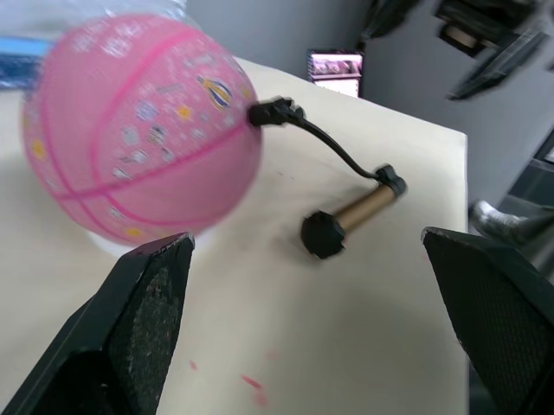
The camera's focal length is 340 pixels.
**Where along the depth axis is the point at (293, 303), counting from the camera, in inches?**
Estimated at 10.7 inches.

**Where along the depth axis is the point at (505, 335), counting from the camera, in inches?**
Estimated at 2.6 inches.

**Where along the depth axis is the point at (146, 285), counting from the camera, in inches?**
Estimated at 2.7 inches.

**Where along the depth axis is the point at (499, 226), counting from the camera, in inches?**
Estimated at 47.5 inches.

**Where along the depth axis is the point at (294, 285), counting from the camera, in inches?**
Estimated at 11.3 inches.

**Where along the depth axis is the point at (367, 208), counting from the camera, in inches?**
Estimated at 14.0 inches.

